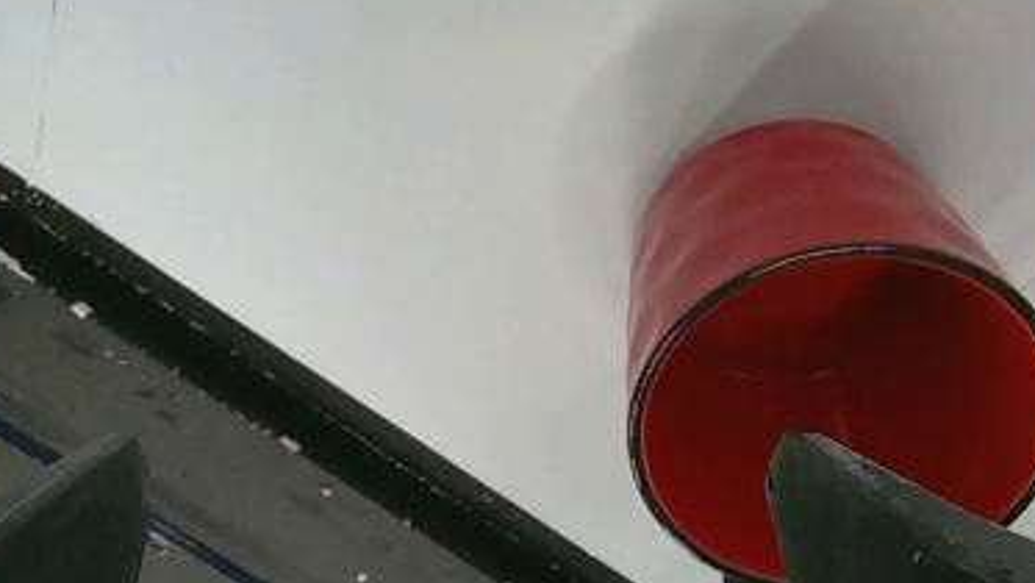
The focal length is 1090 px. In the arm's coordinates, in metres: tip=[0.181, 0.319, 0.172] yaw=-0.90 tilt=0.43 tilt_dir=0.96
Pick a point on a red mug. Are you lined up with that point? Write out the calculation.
Red mug: at (814, 292)
Going straight down, the gripper lands at: (540, 122)
Offset right in the image ≈ 0.076 m
Offset up in the image ≈ -0.045 m
Image right, in the arm's axes = (cos(yaw), sin(yaw)) = (cos(-0.90), sin(-0.90)) = (0.622, -0.783)
Image up, in the arm's axes = (-sin(yaw), cos(yaw)) = (0.783, 0.622)
Move = offset right · image right + offset up · image up = 0.076 · (0.622, -0.783) + (-0.045) · (0.783, 0.622) = (0.012, -0.087) m
Target = tip + move = (0.181, 0.319) + (0.012, -0.087) = (0.193, 0.232) m
Distance to move = √(0.012² + (-0.087)²) = 0.088 m
Lined up (within 0.02 m)? 0.088 ≥ 0.02, so no
